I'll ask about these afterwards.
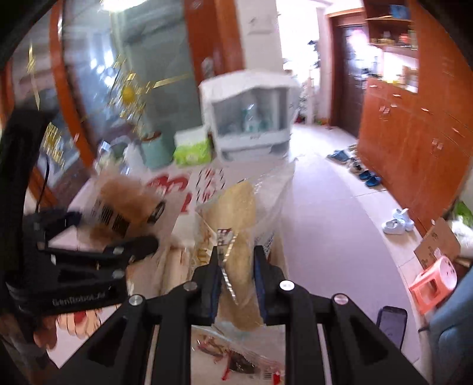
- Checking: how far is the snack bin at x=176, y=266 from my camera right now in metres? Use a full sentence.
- By my estimate, the snack bin at x=176, y=266 is 0.337 m from the camera.
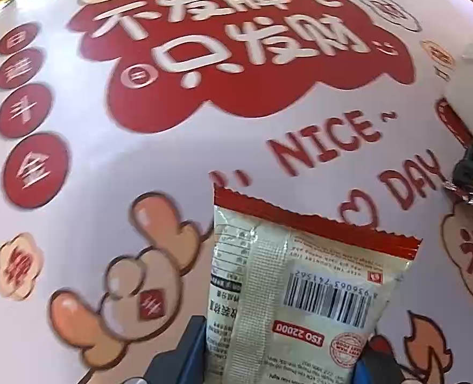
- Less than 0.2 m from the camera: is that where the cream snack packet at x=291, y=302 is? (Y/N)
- Y.
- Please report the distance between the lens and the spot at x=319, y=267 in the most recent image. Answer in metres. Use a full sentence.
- The camera is separated from the spot at x=319, y=267 in the most recent image by 0.089 m.
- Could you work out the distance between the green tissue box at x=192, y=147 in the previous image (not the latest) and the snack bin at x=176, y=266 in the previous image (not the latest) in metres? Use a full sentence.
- In the real scene, the green tissue box at x=192, y=147 in the previous image (not the latest) and the snack bin at x=176, y=266 in the previous image (not the latest) are separated by 0.436 m, point to point.
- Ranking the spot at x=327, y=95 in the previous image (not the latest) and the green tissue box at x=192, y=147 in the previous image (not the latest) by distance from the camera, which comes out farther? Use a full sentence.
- Between the green tissue box at x=192, y=147 in the previous image (not the latest) and the spot at x=327, y=95 in the previous image (not the latest), the one that lies farther from the camera is the spot at x=327, y=95 in the previous image (not the latest).
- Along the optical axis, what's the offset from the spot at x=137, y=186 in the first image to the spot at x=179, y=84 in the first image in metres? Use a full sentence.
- Measured from the camera, the spot at x=179, y=84 in the first image sits behind the spot at x=137, y=186 in the first image by 0.423 m.
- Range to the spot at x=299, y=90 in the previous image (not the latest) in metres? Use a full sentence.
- Along the camera's viewing axis, the spot at x=299, y=90 in the previous image (not the latest) is 0.490 m out.
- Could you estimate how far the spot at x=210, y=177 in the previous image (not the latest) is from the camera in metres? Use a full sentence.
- The spot at x=210, y=177 in the previous image (not the latest) sits 0.578 m from the camera.
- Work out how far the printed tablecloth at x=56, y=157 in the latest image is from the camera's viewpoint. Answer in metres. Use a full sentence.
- By my estimate, the printed tablecloth at x=56, y=157 in the latest image is 0.200 m from the camera.
